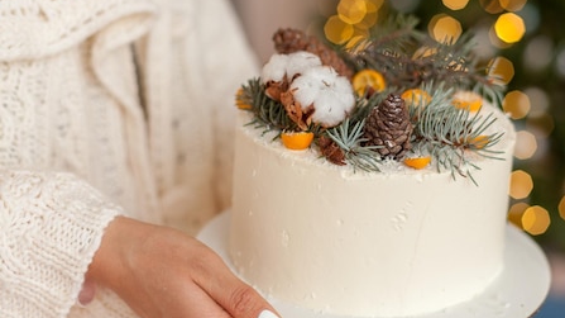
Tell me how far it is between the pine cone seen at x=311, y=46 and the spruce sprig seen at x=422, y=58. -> 3.3 in
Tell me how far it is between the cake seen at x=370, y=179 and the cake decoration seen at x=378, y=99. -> 2.4 in
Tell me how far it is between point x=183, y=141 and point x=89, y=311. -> 7.3 in
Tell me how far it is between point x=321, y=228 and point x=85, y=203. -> 6.5 in
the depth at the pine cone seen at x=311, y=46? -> 38.0 in
